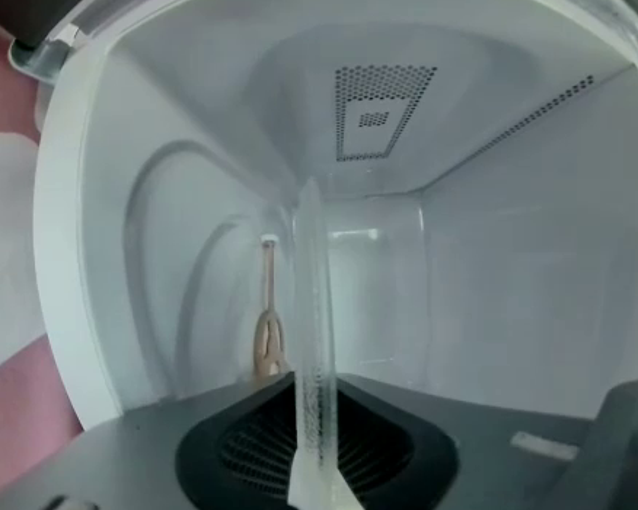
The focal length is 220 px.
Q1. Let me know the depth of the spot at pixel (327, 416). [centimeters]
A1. Roughly 8.7 centimeters from the viewpoint.

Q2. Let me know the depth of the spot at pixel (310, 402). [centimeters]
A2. Roughly 9.1 centimeters from the viewpoint.

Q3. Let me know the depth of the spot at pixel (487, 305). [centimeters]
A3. Roughly 19.1 centimeters from the viewpoint.

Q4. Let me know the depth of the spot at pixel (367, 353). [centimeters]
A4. Roughly 29.3 centimeters from the viewpoint.

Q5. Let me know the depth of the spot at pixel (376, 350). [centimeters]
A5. Roughly 29.2 centimeters from the viewpoint.

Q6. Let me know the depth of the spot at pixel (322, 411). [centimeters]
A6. Roughly 8.8 centimeters from the viewpoint.

